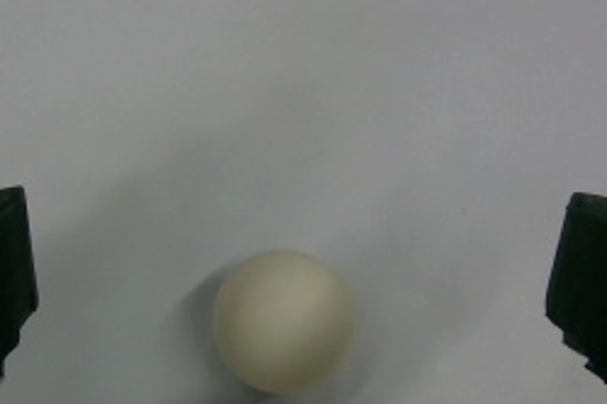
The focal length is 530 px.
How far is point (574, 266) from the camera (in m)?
0.081
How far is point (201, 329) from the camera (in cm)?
17.0
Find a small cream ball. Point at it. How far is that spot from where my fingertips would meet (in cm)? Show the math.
Where the fingertips would meet: pixel (286, 225), depth ≈ 11.4 cm
Small cream ball: pixel (283, 322), depth ≈ 13.6 cm
Forward = object depth - fingertip depth = 13.6 - 11.4 = 2.2 cm
Right of the fingertips ≈ 0.1 cm
Down from the fingertips ≈ 2.7 cm
Total distance = √(forward² + right² + down²) = √(2.2² + 0.1² + 2.7²) = 3.5 cm
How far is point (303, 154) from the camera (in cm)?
19.8
